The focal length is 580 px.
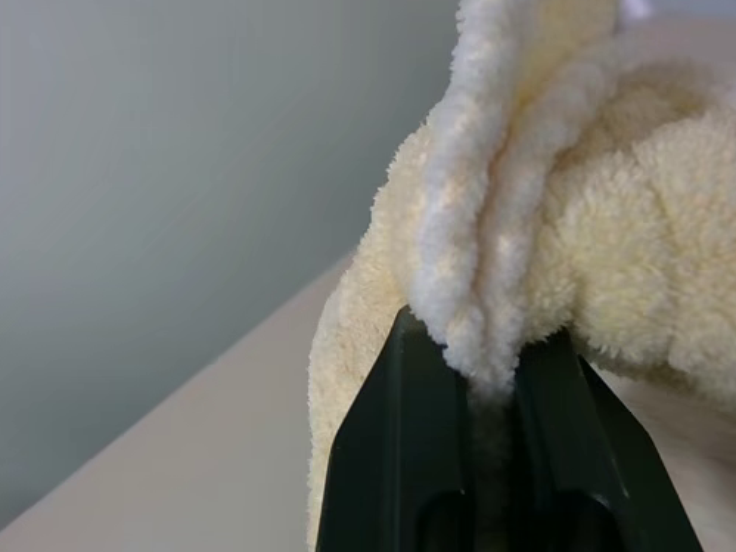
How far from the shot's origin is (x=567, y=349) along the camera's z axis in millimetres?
69

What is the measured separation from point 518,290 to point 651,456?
23 mm

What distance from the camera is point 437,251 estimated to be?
0.07 metres

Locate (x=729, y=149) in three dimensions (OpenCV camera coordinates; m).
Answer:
(0.045, -0.016, 0.067)

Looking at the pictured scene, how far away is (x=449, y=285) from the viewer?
6.6cm

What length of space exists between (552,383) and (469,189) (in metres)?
0.02

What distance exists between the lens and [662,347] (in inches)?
2.78

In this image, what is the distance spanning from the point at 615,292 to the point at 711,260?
12mm

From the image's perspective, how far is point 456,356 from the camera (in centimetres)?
6.6

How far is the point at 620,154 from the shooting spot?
0.07 m

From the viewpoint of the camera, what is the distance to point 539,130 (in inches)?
2.72

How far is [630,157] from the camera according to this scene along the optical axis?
0.233ft

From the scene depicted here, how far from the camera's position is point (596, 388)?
0.07 m

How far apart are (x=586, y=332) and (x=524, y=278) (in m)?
0.01

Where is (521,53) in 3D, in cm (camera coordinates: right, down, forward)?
(1.8, -2.7, 6.7)

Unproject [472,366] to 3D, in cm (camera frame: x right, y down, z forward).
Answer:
(1.2, 1.0, 6.6)
